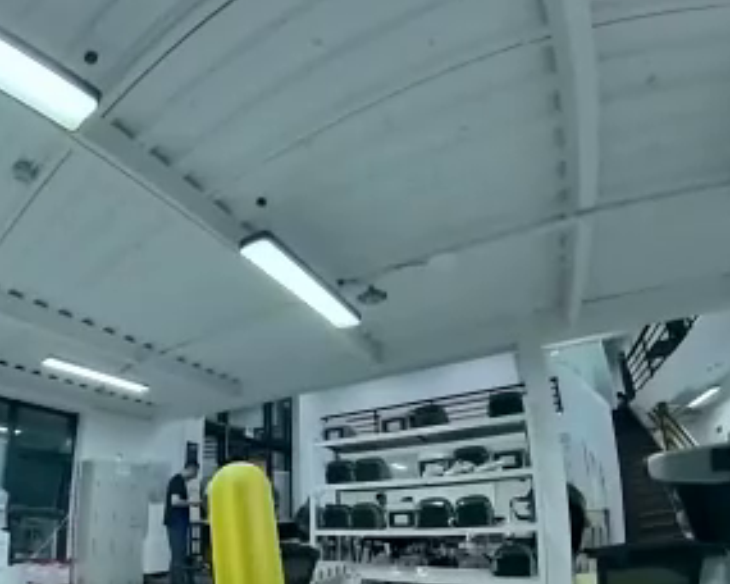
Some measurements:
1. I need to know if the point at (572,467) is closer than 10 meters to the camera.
yes
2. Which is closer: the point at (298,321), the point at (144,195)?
the point at (144,195)
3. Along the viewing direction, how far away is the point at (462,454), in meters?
3.18 meters
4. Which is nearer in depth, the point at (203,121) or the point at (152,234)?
the point at (203,121)
